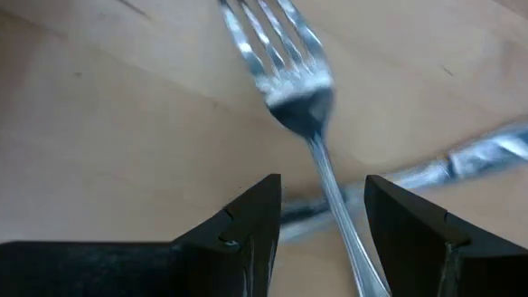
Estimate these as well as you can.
Q: To keep the fork at [285, 71] from colliding with the knife at [493, 152], which sideways direction in the image should it not be moved, left or right? Format: JSON
A: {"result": "right"}
Q: If the fork at [285, 71] were slid straight toward the knife at [493, 152], would it move left or right across the image? Format: JSON
A: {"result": "right"}
